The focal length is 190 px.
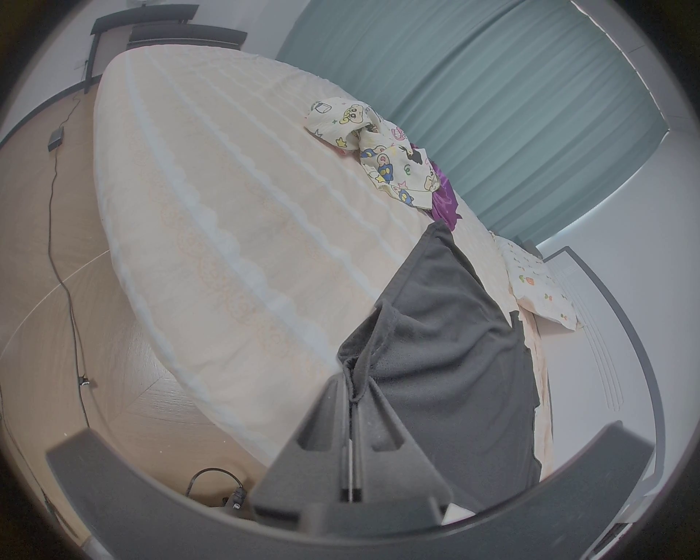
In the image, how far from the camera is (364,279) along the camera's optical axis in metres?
0.179

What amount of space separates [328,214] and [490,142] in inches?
64.89

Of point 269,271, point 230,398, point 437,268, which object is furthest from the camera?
point 437,268

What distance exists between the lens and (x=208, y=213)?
0.386 ft

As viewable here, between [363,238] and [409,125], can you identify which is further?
[409,125]

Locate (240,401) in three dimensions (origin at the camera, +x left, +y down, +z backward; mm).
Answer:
(62, 69, -88)

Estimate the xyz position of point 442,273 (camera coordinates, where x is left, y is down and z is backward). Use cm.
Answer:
(-13.8, -1.1, -26.5)

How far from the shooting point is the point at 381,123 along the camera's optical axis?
31.8 cm

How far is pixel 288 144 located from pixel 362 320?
25.6 centimetres

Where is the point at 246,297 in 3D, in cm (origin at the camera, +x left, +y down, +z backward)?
(6.5, 1.1, -11.1)

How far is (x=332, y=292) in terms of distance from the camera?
0.150 metres

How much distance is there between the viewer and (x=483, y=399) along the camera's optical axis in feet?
0.598

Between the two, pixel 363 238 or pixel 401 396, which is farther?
pixel 363 238

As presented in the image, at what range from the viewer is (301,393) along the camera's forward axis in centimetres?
10.3

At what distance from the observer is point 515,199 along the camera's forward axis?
1.128 meters

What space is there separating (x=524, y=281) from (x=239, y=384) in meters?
0.967

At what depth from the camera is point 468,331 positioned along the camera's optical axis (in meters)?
0.233

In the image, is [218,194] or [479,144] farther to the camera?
[479,144]

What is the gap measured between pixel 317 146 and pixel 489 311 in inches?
16.90

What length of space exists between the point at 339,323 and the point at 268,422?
8.2 centimetres

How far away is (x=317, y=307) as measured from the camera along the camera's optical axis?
0.136 meters

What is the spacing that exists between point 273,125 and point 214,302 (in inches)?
11.39

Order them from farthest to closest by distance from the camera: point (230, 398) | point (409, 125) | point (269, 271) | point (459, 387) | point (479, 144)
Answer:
point (409, 125) > point (479, 144) > point (459, 387) > point (269, 271) > point (230, 398)
